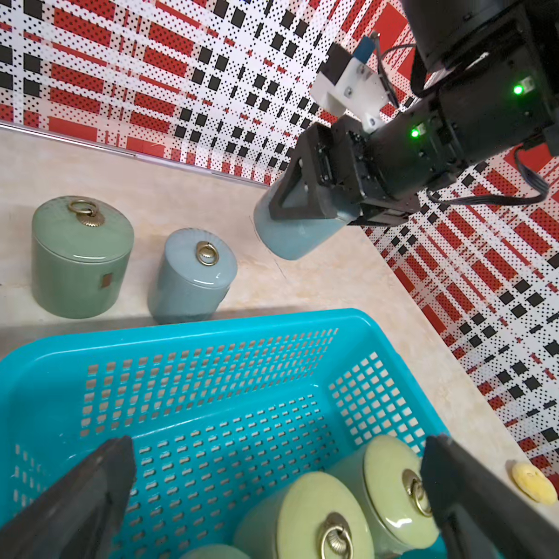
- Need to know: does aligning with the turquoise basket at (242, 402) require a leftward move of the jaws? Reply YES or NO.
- YES
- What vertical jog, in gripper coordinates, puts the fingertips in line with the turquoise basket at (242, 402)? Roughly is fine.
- Go 18 cm down.
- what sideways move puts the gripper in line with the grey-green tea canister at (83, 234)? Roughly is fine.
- 17 cm left, roughly.
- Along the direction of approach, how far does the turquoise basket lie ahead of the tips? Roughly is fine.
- About 18 cm along the axis.
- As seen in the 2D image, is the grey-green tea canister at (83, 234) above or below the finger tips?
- The grey-green tea canister at (83, 234) appears above the finger tips in the 2D image.
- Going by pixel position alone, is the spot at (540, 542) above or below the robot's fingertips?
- In the camera image, the spot at (540, 542) is below the robot's fingertips.
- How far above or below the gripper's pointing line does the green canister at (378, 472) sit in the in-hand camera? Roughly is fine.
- About 17 cm down.
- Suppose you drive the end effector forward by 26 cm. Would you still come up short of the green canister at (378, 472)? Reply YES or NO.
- NO
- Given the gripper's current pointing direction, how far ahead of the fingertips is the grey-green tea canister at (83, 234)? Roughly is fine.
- Around 20 cm forward.
